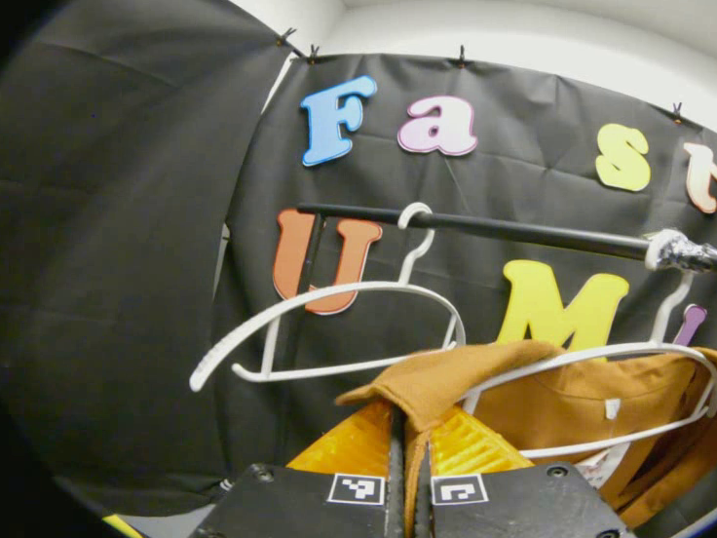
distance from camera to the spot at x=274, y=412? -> Around 80.1 cm
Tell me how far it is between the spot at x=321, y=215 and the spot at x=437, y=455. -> Around 35.4 cm
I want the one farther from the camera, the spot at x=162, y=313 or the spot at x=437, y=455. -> The spot at x=162, y=313
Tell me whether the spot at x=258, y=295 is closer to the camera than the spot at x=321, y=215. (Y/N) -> N
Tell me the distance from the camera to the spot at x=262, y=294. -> Around 82.7 cm
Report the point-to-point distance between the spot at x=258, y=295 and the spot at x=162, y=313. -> Around 29.3 cm
